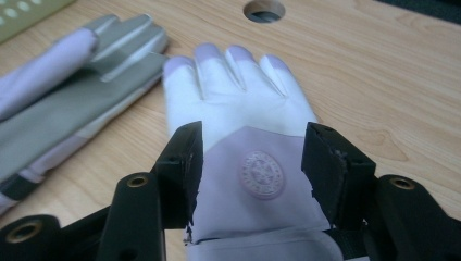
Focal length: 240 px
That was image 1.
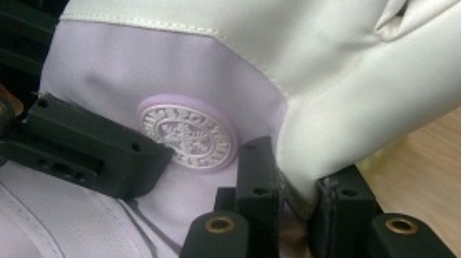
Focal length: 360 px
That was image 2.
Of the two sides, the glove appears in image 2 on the right.
